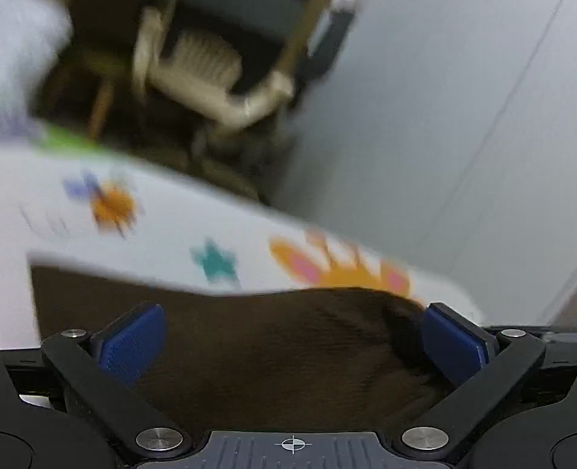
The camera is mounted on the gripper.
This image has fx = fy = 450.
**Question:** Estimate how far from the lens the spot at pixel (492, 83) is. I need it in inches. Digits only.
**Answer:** 37.0

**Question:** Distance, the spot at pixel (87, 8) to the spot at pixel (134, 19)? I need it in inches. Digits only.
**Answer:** 9.9

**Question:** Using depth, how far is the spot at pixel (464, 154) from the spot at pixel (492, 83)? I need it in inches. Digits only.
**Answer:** 7.3

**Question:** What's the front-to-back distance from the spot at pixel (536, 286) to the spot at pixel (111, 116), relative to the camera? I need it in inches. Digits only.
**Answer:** 32.4

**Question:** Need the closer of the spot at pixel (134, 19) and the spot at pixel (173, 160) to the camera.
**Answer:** spot at pixel (134, 19)

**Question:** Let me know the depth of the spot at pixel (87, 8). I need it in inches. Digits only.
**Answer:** 48.0

